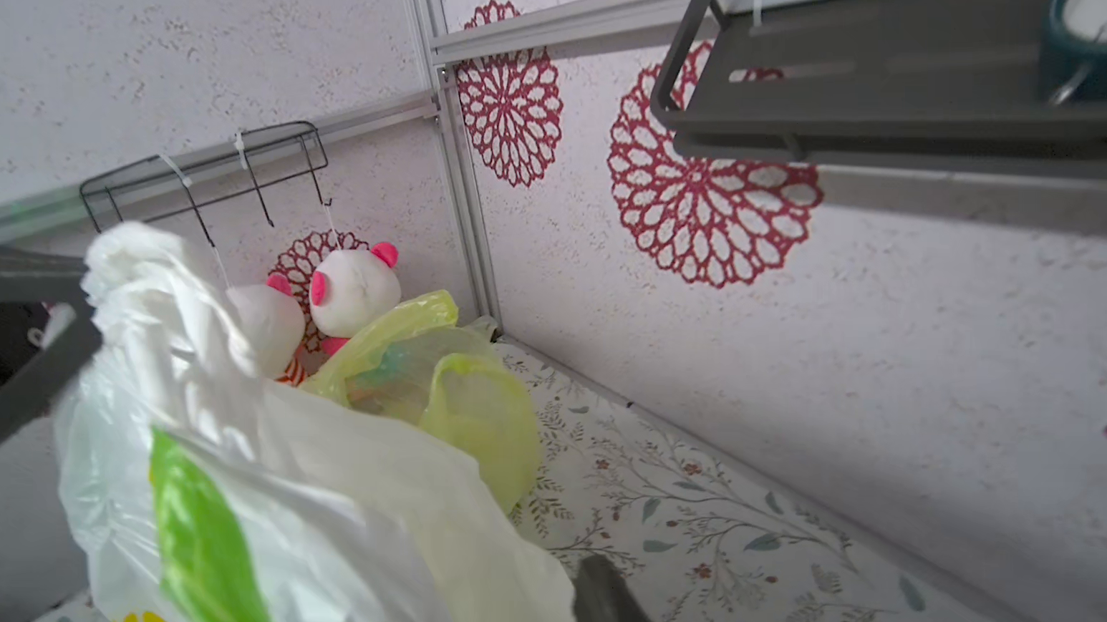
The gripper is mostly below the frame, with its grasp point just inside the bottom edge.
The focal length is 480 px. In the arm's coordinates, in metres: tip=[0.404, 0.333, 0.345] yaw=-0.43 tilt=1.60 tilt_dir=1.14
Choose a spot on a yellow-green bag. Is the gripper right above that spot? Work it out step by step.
Yellow-green bag: pixel (460, 397)
Where the gripper would land: below the picture
Error right in the picture ≈ -0.051 m
Error up in the picture ≈ 0.269 m
Picture right, in the arm's axes = (cos(yaw), sin(yaw)) = (cos(-0.43), sin(-0.43)) = (0.909, -0.417)
Picture up, in the arm's axes = (-sin(yaw), cos(yaw)) = (0.417, 0.909)
Move = error right × picture right + error up × picture up = -0.051 × (0.909, -0.417) + 0.269 × (0.417, 0.909) = (0.066, 0.266) m
Target = tip + move = (0.404, 0.333) + (0.066, 0.266) = (0.470, 0.599) m
Distance to move = √(0.066² + 0.266²) = 0.274 m
Lined up (within 0.02 m)? 0.274 ≥ 0.02, so no
